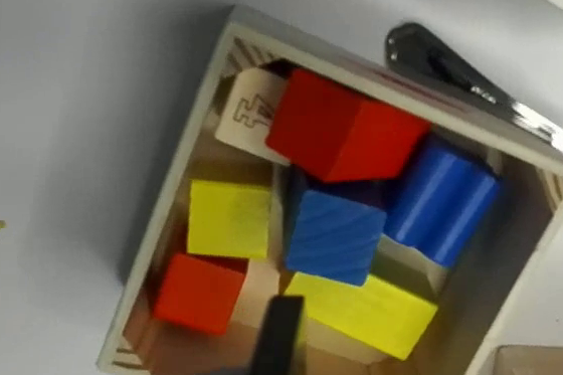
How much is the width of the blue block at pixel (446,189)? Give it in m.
About 0.034 metres.
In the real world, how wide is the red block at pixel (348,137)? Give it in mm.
About 30 millimetres.
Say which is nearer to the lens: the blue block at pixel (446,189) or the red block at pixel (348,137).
The red block.
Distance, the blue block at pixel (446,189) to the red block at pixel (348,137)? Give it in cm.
About 5.7 centimetres.
